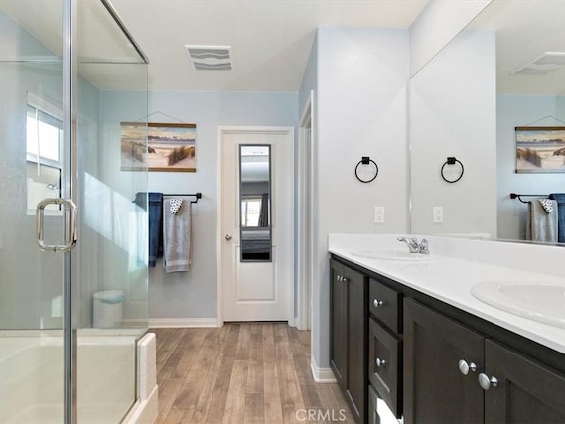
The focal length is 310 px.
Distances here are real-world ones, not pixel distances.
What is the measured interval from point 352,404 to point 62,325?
1.46 m

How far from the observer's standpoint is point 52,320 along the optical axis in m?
1.56

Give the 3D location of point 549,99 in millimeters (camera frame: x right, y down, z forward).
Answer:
(948, -399, 1145)

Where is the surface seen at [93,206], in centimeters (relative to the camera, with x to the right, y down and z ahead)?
(-115, -4, 188)

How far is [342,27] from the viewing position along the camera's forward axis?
2170mm

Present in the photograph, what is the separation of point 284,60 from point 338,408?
8.26 ft

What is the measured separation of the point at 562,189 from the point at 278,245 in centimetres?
245

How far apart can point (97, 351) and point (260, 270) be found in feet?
5.95

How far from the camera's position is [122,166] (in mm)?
2127

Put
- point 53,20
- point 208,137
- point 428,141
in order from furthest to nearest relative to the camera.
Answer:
1. point 208,137
2. point 428,141
3. point 53,20

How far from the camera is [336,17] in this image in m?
2.06

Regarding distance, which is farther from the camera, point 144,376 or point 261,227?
point 261,227

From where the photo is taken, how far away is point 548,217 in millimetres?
1170

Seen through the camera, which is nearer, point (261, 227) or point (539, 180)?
point (539, 180)

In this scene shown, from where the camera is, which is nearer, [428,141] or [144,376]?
[144,376]

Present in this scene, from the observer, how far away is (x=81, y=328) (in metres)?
1.59

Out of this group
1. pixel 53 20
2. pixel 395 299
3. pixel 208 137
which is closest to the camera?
pixel 395 299

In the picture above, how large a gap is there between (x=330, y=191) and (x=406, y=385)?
131 centimetres

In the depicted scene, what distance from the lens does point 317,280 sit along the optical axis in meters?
2.20

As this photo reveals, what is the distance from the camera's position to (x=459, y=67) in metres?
1.71

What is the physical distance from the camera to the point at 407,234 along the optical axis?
2167 millimetres

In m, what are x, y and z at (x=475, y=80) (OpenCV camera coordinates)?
(0.95, -0.65, 1.58)

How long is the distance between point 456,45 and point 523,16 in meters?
0.41
